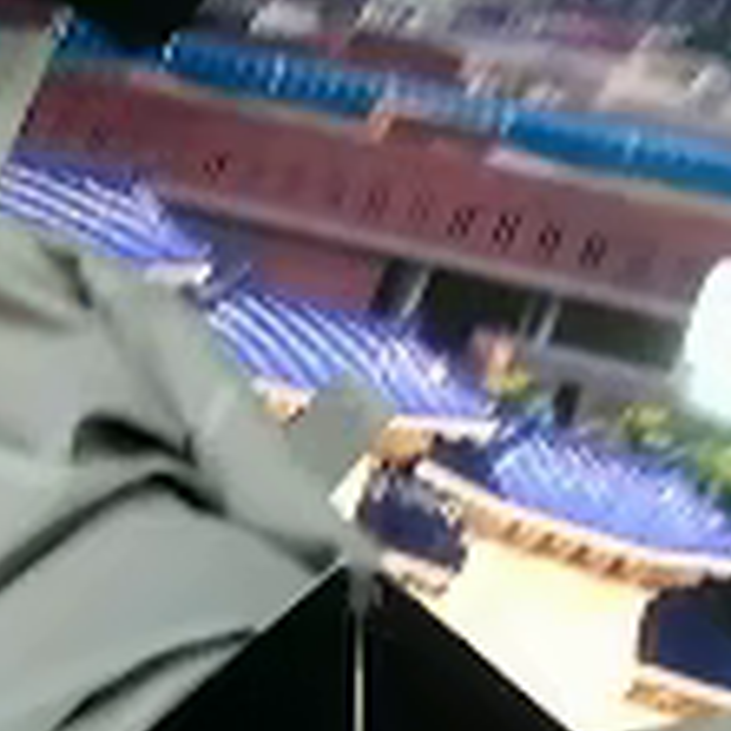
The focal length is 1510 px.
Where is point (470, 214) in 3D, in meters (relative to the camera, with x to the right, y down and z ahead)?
(0.032, -0.045, 0.456)

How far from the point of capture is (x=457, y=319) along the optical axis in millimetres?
443

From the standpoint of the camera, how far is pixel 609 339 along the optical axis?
16.97 inches

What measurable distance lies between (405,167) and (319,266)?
0.041 meters

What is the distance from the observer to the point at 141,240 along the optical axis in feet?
1.558

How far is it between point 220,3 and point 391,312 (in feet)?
0.428

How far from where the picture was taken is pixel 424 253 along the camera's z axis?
1.492ft

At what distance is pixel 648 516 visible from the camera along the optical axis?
0.407 meters

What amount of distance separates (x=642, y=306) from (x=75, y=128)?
0.195 meters

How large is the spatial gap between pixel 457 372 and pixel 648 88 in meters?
0.107

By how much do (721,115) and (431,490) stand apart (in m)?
0.143

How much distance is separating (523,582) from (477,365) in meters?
0.067

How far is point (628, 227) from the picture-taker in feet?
1.457

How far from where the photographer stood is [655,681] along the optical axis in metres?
0.389

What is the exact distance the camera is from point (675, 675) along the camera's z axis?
1.277 ft

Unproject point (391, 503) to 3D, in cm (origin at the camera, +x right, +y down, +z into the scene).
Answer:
(0.7, 3.9, 42.3)

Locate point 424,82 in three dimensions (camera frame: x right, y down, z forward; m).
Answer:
(0.019, -0.089, 0.478)

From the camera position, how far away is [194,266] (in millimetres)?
468
